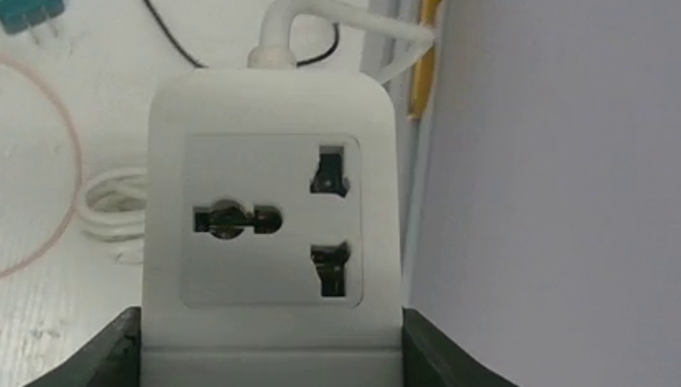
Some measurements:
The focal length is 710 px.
**Estimate, in the real 3D scene, the distance from the spare strip at <272, 214> to the point at <324, 295>. No need to be exact.**
Roughly 0.02 m

**Let me know the depth of the point at <18, 175>. No need to be exact.**
Roughly 0.43 m

**closest to cam between the point at <653, 229> and the point at <517, 122>?**
The point at <653, 229>

**depth from camera for the spare strip at <272, 214>
No need to be exact.**
Roughly 0.13 m

